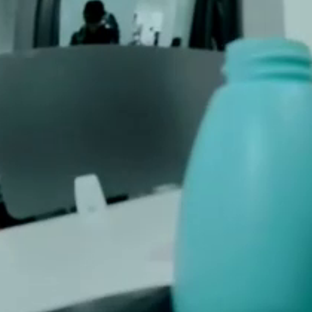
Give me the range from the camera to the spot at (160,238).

25.0 cm

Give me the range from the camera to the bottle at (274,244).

4.4 cm

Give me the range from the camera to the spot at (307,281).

3.9 cm

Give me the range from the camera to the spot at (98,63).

36.4 cm

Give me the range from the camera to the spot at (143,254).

22.3 cm

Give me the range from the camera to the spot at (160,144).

40.1 cm

